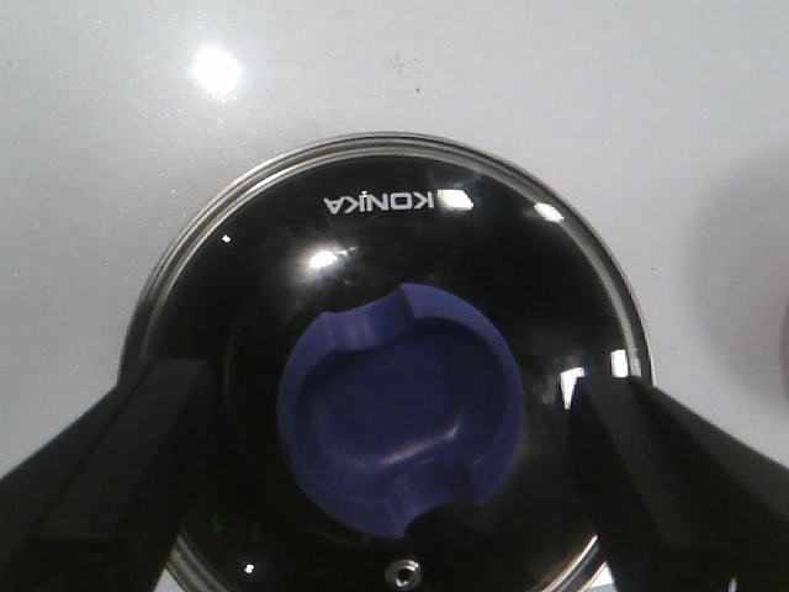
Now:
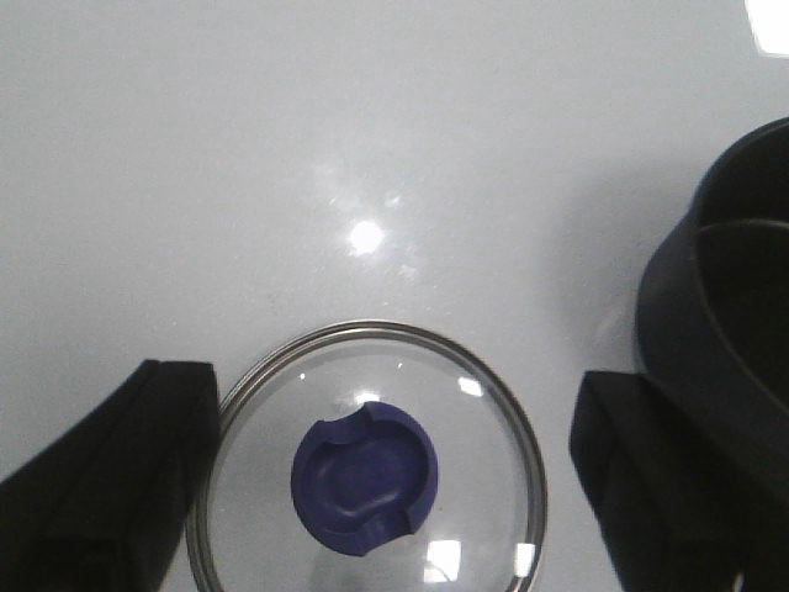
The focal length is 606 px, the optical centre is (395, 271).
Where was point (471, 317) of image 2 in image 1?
[16, 436]
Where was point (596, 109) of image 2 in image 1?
[151, 82]
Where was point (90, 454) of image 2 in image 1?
on the gripper
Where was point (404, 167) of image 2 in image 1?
out of view
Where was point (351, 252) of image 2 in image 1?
out of view
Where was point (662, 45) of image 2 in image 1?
out of view
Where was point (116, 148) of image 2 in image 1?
out of view
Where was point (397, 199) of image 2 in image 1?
out of view
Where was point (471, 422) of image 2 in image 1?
hidden
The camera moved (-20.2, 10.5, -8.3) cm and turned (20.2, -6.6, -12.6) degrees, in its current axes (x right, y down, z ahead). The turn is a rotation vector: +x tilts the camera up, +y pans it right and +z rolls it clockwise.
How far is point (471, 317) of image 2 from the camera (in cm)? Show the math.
In image 1: (16, 436)
Lens distortion: small
Corrected for the turn = (16, 436) rotated by (-20.2, 6.6, 12.6) degrees = (9, 583)
Parallax in x = 9 - 471 = -462 px
Pixels from centre = 9 - 395 = -386 px
Depth = (focal length · move right - pixels from centre · move ahead) / parallax = (606 · (-20.2) - (-386) · (-8.3)) / (-462) = (-12241.2 - 3203.8) / (-462) = -15445 / (-462) = 33.4 cm
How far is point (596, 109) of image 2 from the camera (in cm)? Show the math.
In image 1: (151, 82)
Lens distortion: small
Corrected for the turn = (151, 82) rotated by (-20.2, 6.6, 12.6) degrees = (260, 266)
Parallax in x = 260 - 596 = -336 px
Pixels from centre = 260 - 395 = -135 px
Depth = (focal length · move right - pixels from centre · move ahead) / parallax = (606 · (-20.2) - (-135) · (-8.3)) / (-336) = (-12241.2 - 1120.5) / (-336) = -13361.7 / (-336) = 39.8 cm
